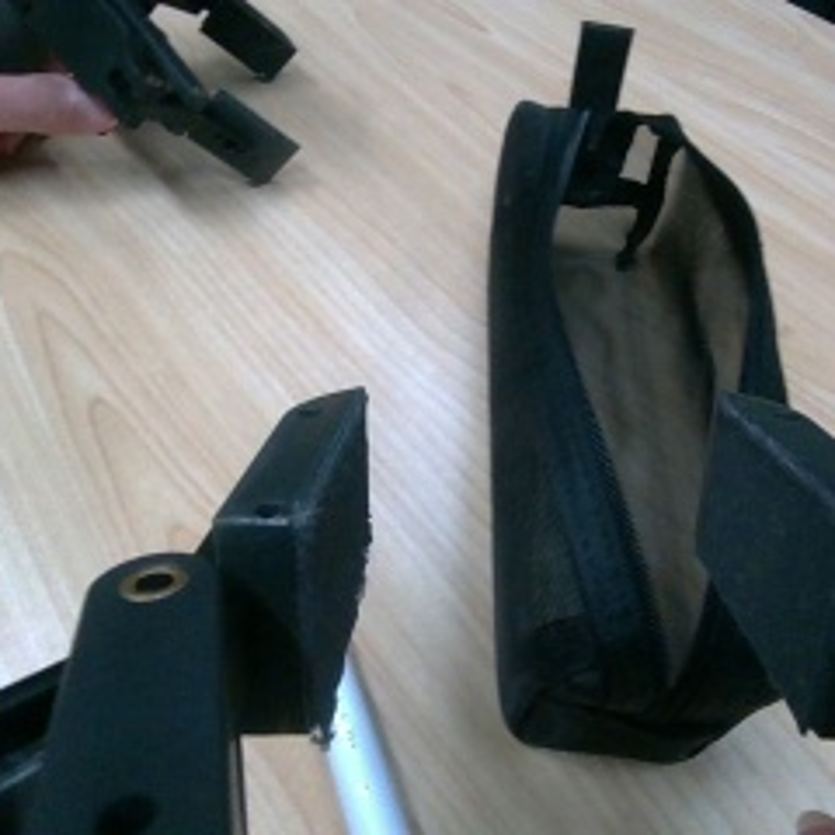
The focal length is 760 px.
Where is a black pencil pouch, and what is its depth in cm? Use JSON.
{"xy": [627, 290], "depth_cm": 29.9}
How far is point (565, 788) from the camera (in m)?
0.19
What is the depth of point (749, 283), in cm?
18.9
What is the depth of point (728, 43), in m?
0.44
